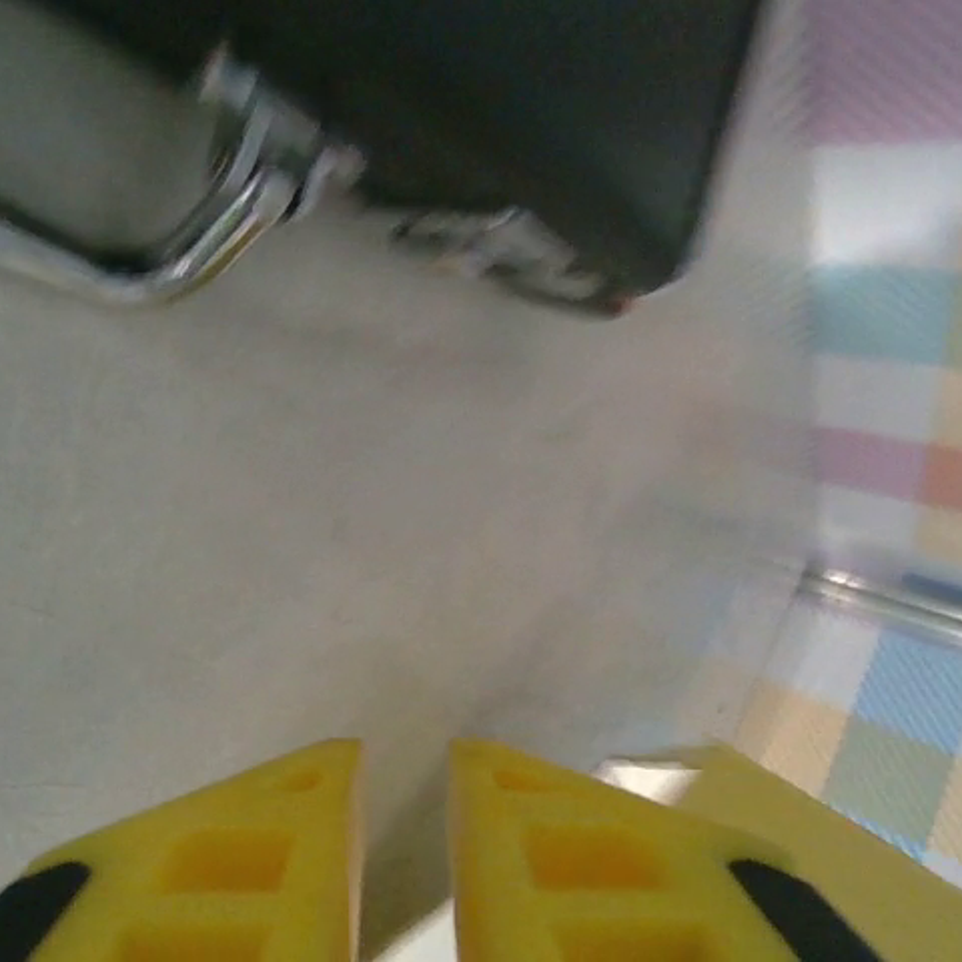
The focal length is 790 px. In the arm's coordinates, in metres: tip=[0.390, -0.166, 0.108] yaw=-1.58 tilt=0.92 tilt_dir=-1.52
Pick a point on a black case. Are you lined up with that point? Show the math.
Black case: pixel (534, 103)
Where the gripper would land if lowered straight down: (11, 560)
Offset right in the image ≈ 0.066 m
Offset up in the image ≈ 0.076 m
Image right, in the arm's axes = (cos(yaw), sin(yaw)) = (cos(-1.58), sin(-1.58)) = (-0.009, -1.000)
Image up, in the arm's axes = (-sin(yaw), cos(yaw)) = (1.000, -0.009)
Move = offset right · image right + offset up · image up = 0.066 · (-0.009, -1.000) + 0.076 · (1.000, -0.009) = (0.075, -0.067) m
Goal = tip + move = (0.390, -0.166) + (0.075, -0.067) = (0.465, -0.233) m
Distance to move = √(0.075² + (-0.067)²) = 0.101 m
Lined up (within 0.02 m)? 0.101 ≥ 0.02, so no
